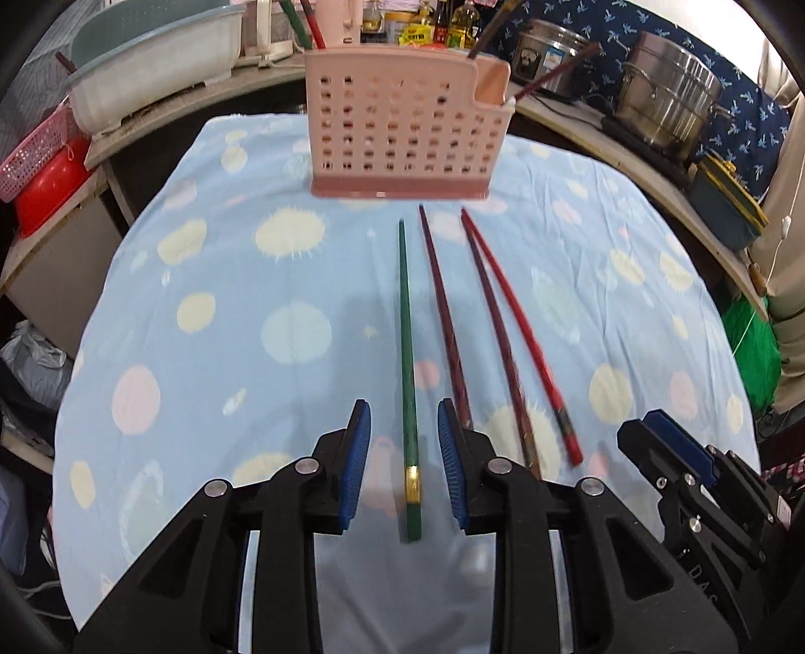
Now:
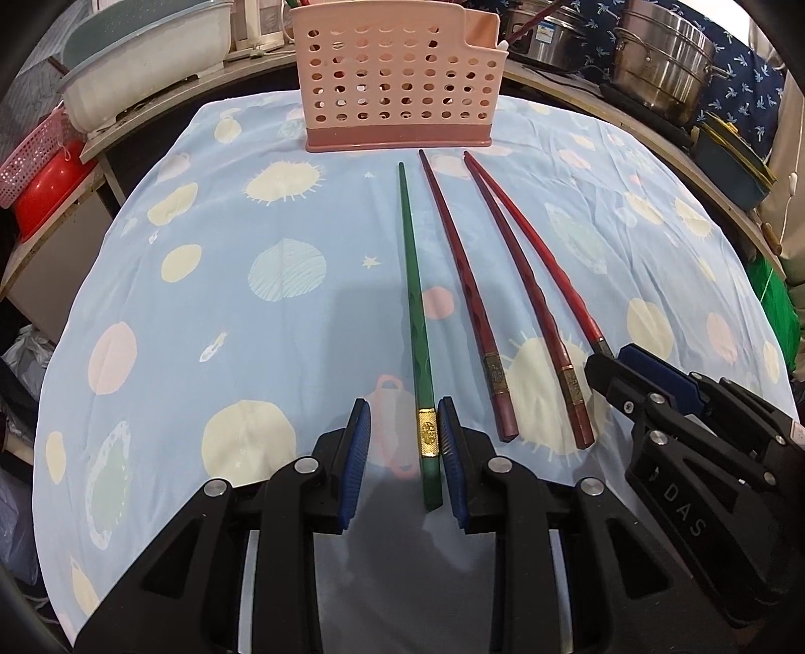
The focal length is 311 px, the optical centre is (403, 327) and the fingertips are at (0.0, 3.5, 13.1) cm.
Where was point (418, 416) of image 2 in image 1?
[405, 472]
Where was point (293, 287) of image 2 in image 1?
[302, 351]
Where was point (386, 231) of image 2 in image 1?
[385, 300]
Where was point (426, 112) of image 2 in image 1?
[429, 166]
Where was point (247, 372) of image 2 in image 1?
[266, 428]
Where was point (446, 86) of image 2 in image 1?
[450, 142]
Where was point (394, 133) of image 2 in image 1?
[397, 185]
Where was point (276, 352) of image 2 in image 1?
[290, 412]
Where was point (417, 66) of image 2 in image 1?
[424, 121]
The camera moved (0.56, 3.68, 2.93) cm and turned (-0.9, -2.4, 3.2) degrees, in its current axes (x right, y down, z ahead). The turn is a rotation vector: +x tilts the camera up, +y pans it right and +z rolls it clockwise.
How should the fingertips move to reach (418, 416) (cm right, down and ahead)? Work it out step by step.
Match in image 1: (405, 472)
Lens distortion: too large to triangulate
Estimated depth ≈ 12.1 cm
Right of the camera = (x - centre x) × depth / focal length = (418 - 403) × 12.1 / 311 = 0.6 cm
Down from the camera = (y - centre y) × depth / focal length = (416 - 327) × 12.1 / 311 = 3.5 cm
From the fingertips = (right, down, depth) - fingertips = (0.6, 3.5, 12.1) - (0.0, 3.5, 13.1) = (0.6, 0.0, -1.0) cm
Is that point where the fingertips would close? yes
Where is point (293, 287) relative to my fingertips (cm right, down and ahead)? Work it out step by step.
Match in image 1: (302, 351)
Lens distortion: small
With the camera's turn undone = (302, 351) rotated by (0.9, 2.4, -3.2) degrees = (318, 351)
Parallax in y = 351 - 287 = 64 px
Pixels from centre = 351 - 327 = 24 px
Depth = (focal length × move down - pixels from centre × move ahead) / parallax = (311 × 3.68 - 24 × 2.93) / 64 = (1144.48 - 70.32) / 64 = 1074.16 / 64 = 16.8 cm
Right of the camera ≈ -6.2 cm
Down from the camera ≈ -2.3 cm
From the fingertips = (right, down, depth) - fingertips = (-6.2, -2.3, 16.8) - (0.0, 3.5, 13.1) = (-6.2, -5.8, 3.7) cm
Is that point where the fingertips would close? no
